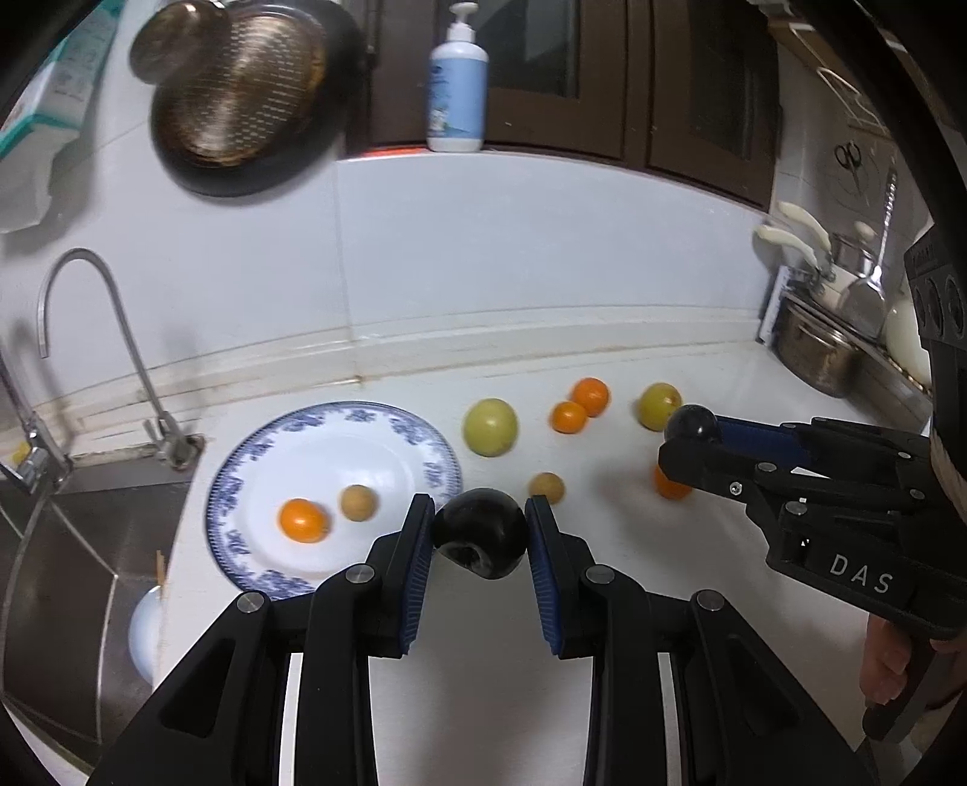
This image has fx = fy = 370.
Operator: With respect to the dark plum, where is the blue-rimmed plate at x=436, y=436 in depth from the camera: farther or closer?
Robot: Farther.
Operator: Which way must the small orange fruit at x=303, y=519 move to be centred horizontally in the photo, right or left?
Robot: Right.
Operator: Given that the small orange fruit at x=303, y=519 won't move, must the dark plum go left or right to reach it?
Robot: Left.
Operator: If the small orange fruit at x=303, y=519 is the reference, is the dark plum farther from the camera or closer?
Robot: Closer.
Operator: Would the dark plum be too wide for fingers opened to 1.9 in?
Robot: Nope.
